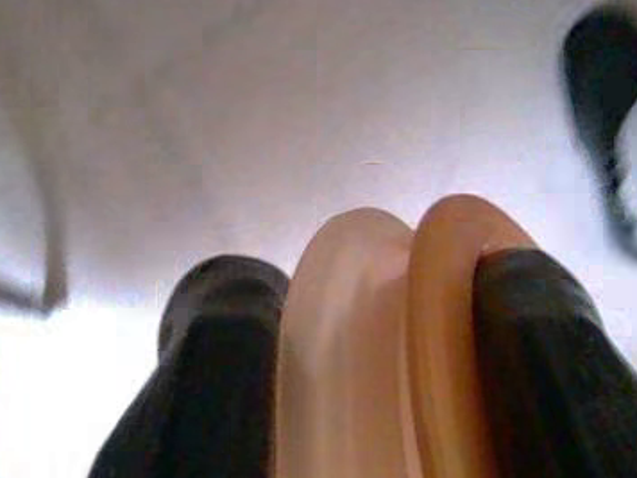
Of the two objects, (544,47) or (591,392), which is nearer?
(591,392)

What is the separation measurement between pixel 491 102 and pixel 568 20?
3.30 inches

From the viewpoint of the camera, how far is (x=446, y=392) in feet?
0.24

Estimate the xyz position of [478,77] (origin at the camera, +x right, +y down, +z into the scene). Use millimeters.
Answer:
(130, -130, 591)

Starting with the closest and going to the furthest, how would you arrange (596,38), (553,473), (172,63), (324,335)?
(553,473)
(324,335)
(596,38)
(172,63)

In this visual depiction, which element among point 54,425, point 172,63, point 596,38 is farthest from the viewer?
point 54,425

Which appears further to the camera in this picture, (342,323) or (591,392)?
(342,323)

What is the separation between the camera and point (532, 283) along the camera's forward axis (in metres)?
0.08

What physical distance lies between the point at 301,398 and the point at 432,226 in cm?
3.2

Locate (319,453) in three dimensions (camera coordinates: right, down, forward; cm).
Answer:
(0.0, 2.1, 7.1)

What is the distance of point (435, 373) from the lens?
0.08 metres

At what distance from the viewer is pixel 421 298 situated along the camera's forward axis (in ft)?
0.28

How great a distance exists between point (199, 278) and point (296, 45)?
572mm

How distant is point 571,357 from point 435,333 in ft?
0.06

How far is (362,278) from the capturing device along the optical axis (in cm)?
9.3

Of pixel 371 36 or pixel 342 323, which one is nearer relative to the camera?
pixel 342 323

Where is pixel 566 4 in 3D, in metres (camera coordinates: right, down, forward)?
(0.191, -0.181, 0.561)

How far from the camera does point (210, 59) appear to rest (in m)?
0.66

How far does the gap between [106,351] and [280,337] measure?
2.386 ft

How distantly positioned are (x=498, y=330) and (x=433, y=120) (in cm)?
55.1

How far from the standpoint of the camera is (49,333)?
790 millimetres

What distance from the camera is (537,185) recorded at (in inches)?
23.33

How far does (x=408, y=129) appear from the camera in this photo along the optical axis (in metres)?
0.62
